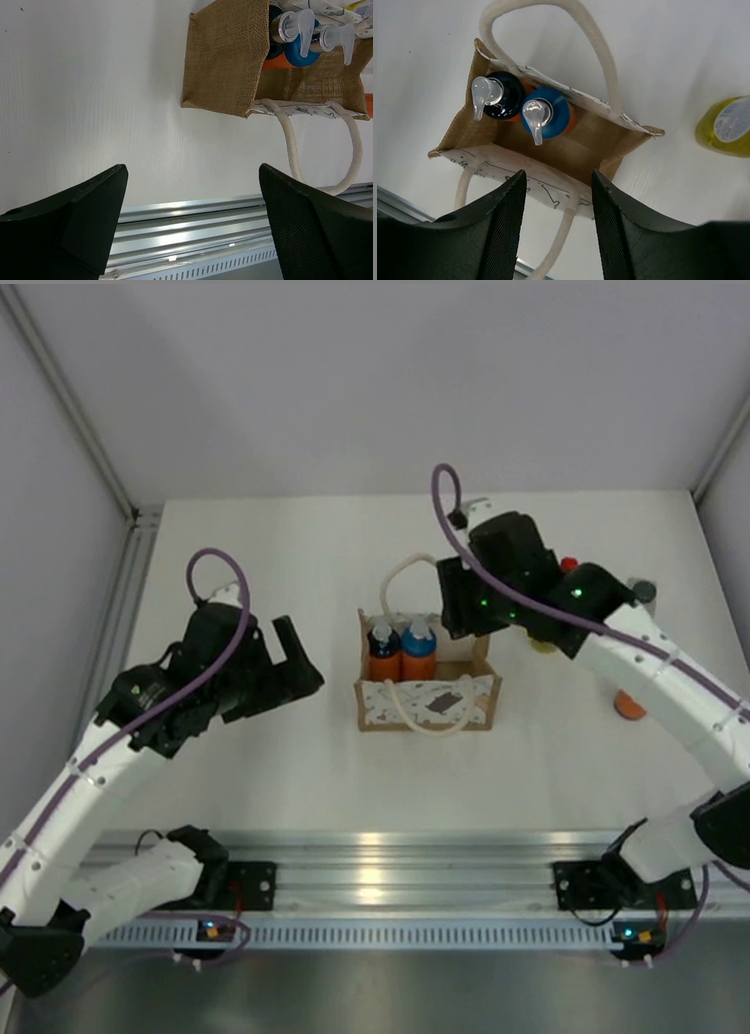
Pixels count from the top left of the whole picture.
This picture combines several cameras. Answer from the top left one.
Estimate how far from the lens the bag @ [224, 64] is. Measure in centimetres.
26.7 centimetres or so.
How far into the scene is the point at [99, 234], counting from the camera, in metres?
0.107 metres.
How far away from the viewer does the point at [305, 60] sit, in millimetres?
Close to 263 millimetres.
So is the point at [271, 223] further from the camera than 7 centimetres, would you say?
yes
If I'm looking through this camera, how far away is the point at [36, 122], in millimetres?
Roughly 285 millimetres.
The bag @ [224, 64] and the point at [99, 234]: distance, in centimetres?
22.5 centimetres or so.
